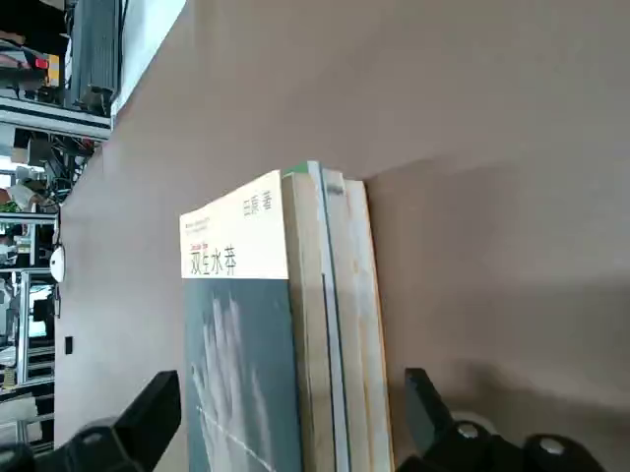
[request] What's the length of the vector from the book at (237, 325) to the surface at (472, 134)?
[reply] 6.3 in.
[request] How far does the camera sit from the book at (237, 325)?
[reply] 8.7 in.
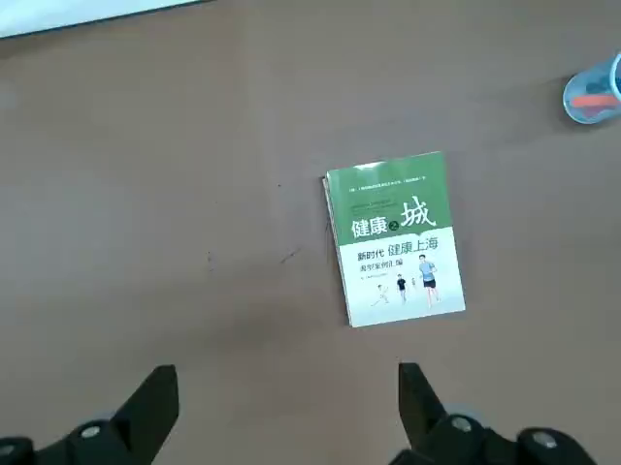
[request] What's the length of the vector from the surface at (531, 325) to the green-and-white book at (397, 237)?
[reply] 10.9 in.
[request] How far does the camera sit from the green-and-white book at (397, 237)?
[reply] 22.1 in.
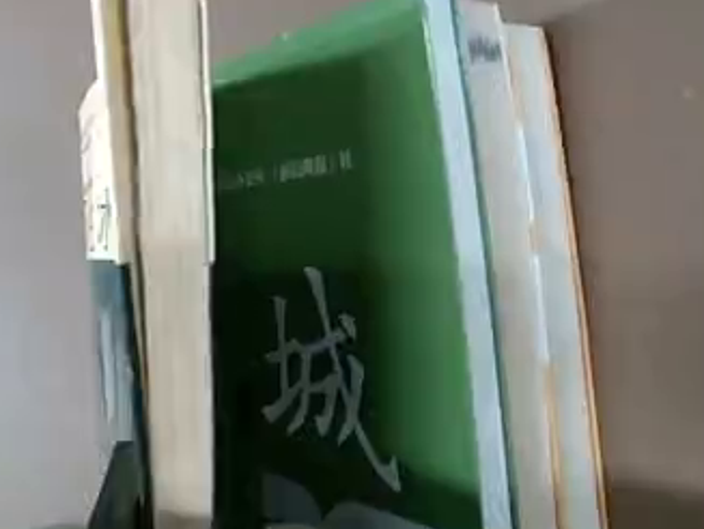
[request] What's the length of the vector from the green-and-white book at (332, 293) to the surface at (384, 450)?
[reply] 1.5 in.
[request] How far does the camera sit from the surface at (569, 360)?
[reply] 7.6 in.
